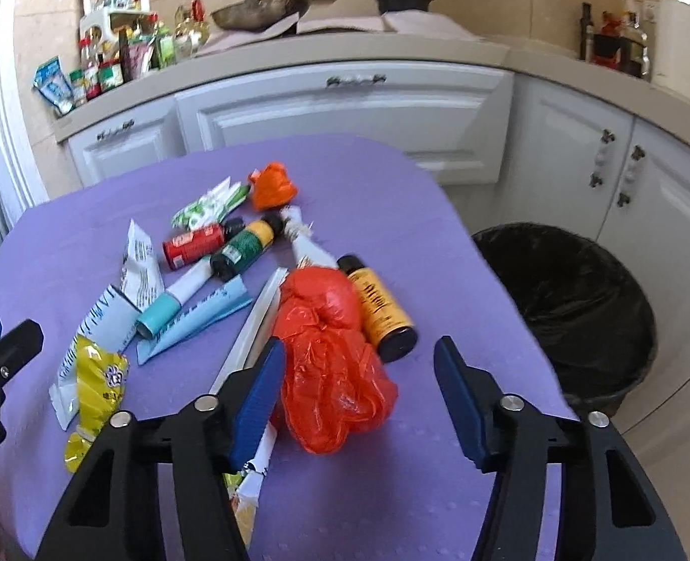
For this image, determine the depth of the spot at [503, 344]. I need it in cm. 15.4 centimetres
What's the depth to the spot at [525, 423]? I need it in cm. 6.4 centimetres
Looking at this photo, what's the depth of the spot at [465, 290]? I need it in cm. 18.8 centimetres
More than 80 centimetres between the camera and the spot at [398, 92]? no
Depth estimate for the spot at [425, 326], please. I need it in cm. 17.0 centimetres
I want to know how far the spot at [175, 380] is from the camera. I need it in cm. 15.3 centimetres
